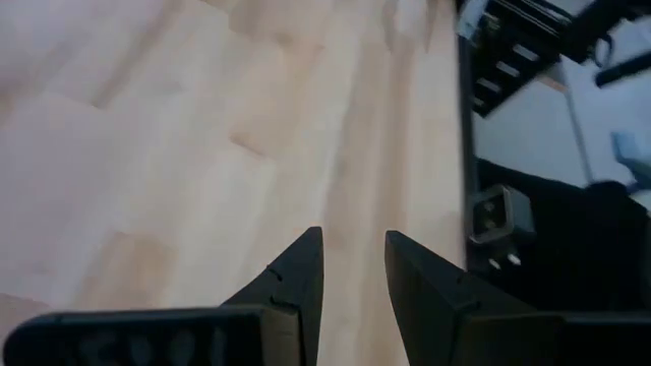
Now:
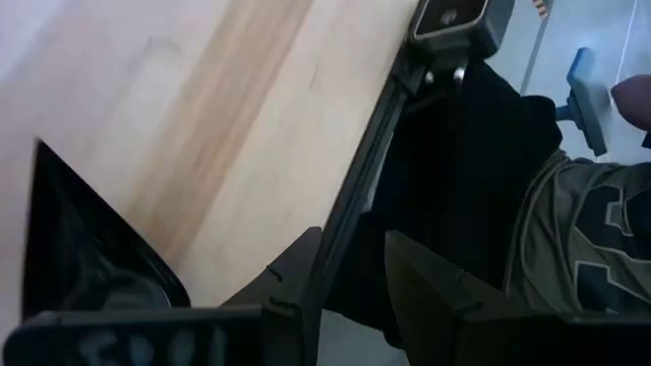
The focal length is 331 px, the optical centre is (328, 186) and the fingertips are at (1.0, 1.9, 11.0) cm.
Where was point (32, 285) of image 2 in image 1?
out of view
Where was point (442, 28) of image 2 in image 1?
[488, 231]
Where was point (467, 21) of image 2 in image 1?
[502, 226]
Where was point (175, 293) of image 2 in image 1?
out of view
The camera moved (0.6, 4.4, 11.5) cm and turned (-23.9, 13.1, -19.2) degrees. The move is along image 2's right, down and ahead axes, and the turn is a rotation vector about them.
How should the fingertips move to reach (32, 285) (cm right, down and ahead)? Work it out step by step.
In image 1: out of view, so can't triangulate
Estimated depth ≈ 11.0 cm
Right of the camera ≈ -10.0 cm
Down from the camera ≈ 3.3 cm
Offset = (right, down, depth) − fingertips = (-10.0, 3.3, 11.0) − (1.0, 1.9, 11.0) = (-11.0, 1.4, 0.0) cm
Between the fingers? no
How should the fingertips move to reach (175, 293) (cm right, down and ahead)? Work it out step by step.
In image 1: out of view, so can't triangulate
Estimated depth ≈ 13.6 cm
Right of the camera = (x − centre x) × depth / focal length = (175 − 328) × 13.6 / 331 = -6.3 cm
Down from the camera = (y − centre y) × depth / focal length = (293 − 186) × 13.6 / 331 = 4.4 cm
Offset = (right, down, depth) − fingertips = (-6.3, 4.4, 13.6) − (1.0, 1.9, 11.0) = (-7.3, 2.5, 2.6) cm
Between the fingers? no
